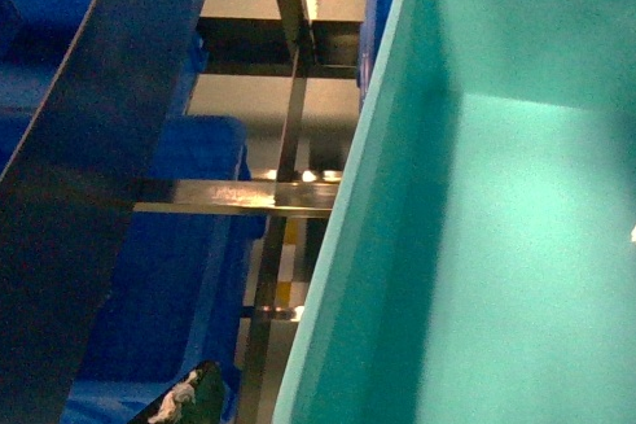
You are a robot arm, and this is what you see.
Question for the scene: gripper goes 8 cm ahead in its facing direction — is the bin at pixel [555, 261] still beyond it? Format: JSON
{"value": true}
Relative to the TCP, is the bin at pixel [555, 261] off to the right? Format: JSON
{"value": true}
